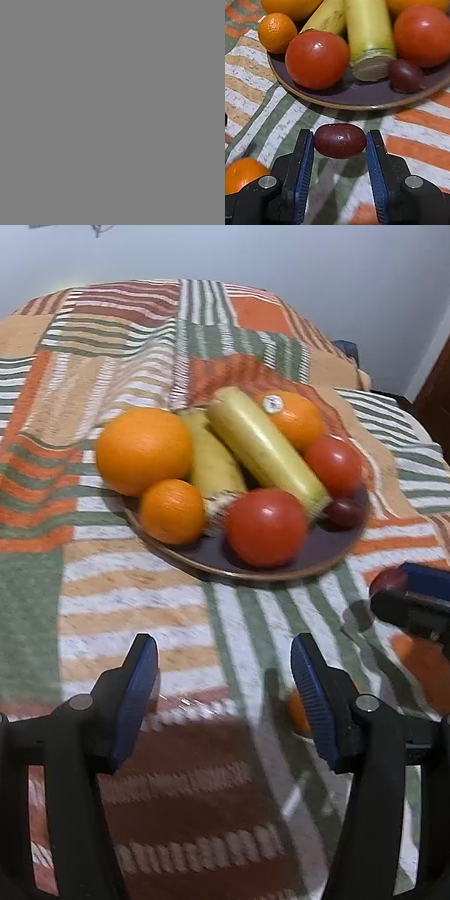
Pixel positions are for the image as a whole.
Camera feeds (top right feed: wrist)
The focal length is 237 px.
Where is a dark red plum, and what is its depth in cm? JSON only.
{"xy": [406, 71], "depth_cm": 15.9}
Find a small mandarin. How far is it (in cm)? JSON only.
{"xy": [277, 32], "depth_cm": 19.3}
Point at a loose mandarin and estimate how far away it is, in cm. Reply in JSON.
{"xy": [243, 174], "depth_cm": 13.0}
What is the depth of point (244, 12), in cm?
29.3
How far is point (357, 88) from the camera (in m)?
0.18
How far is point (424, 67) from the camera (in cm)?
17.9
